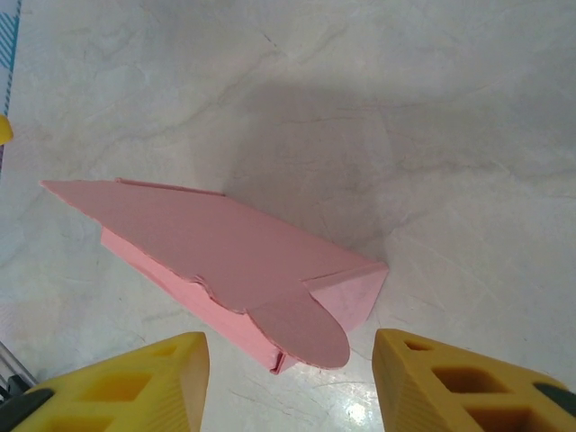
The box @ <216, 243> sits 6.5 inches from the camera.
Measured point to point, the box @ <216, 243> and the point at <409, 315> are 5.1 inches apart.
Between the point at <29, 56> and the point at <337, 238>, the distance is 22.7 inches.
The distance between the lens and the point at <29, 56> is 21.0 inches.
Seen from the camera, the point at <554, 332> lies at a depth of 7.0 inches.
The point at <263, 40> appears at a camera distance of 11.3 inches.
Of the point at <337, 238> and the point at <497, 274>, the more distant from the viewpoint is the point at <337, 238>.
